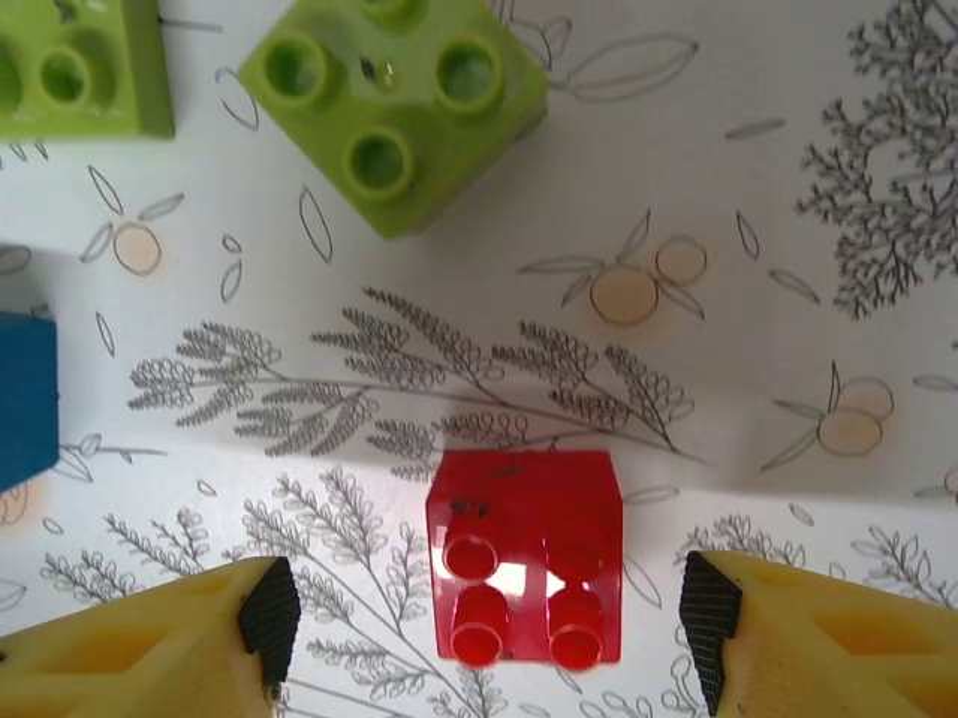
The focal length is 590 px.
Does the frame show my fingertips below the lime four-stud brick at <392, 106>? yep
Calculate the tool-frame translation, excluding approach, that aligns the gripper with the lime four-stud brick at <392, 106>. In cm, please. left by 1.3 centimeters, up by 6.9 centimeters
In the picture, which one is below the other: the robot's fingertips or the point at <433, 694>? the point at <433, 694>
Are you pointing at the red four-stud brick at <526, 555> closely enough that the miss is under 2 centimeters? yep
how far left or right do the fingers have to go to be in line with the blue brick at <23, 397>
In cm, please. left by 8.7 centimeters
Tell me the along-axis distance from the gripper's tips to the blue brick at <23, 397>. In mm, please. 27 millimeters
